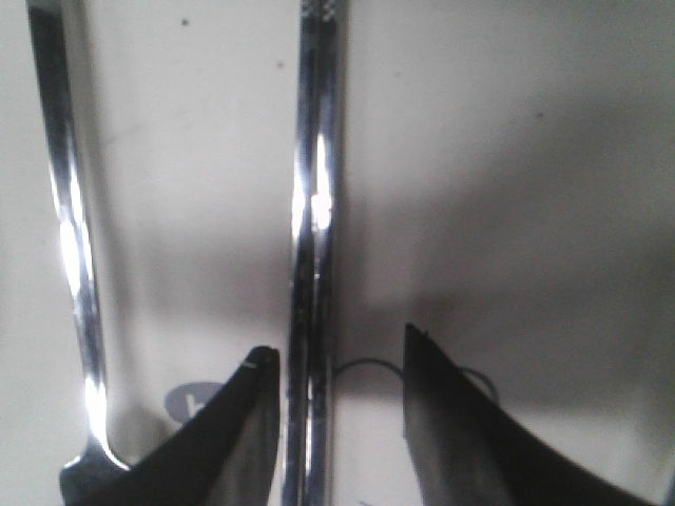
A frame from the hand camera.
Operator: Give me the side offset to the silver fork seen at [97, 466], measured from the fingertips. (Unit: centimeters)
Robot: I'd say 6.4 cm left.
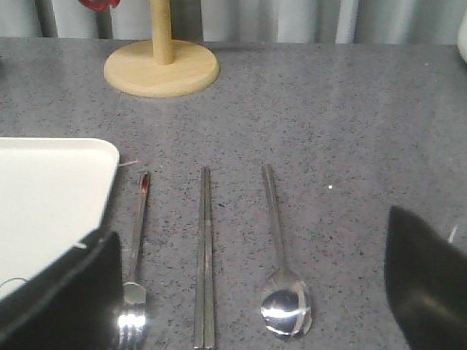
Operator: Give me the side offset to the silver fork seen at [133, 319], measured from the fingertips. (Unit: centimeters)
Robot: I'd say 8.2 cm left.
